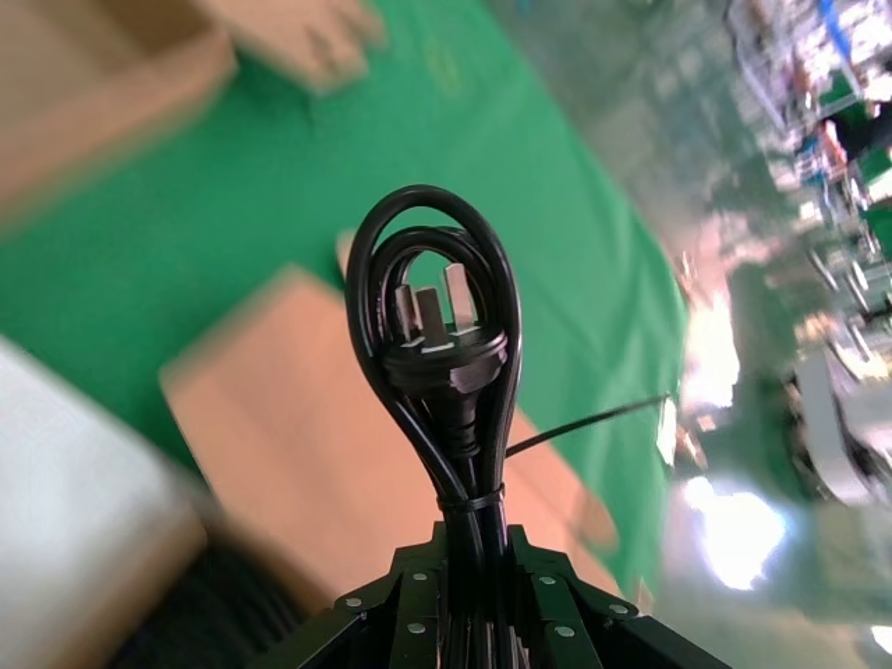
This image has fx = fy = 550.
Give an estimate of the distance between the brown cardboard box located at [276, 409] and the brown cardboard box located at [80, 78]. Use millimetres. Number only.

208

